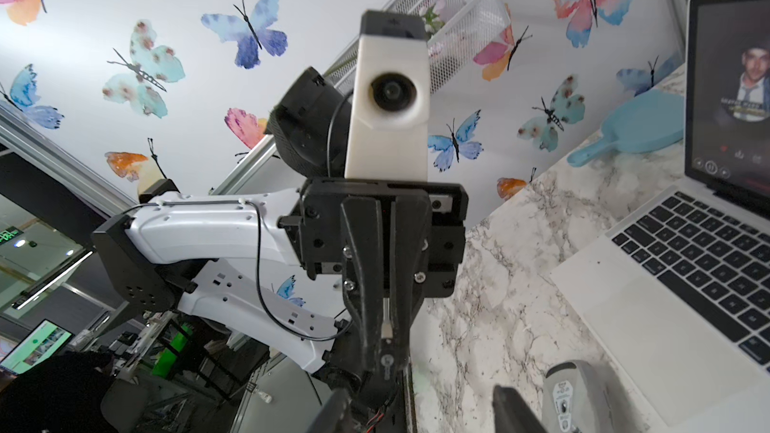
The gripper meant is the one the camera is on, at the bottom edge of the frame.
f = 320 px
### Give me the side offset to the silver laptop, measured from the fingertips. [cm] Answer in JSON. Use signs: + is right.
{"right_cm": 30.4}

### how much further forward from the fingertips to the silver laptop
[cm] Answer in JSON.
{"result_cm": 20.0}

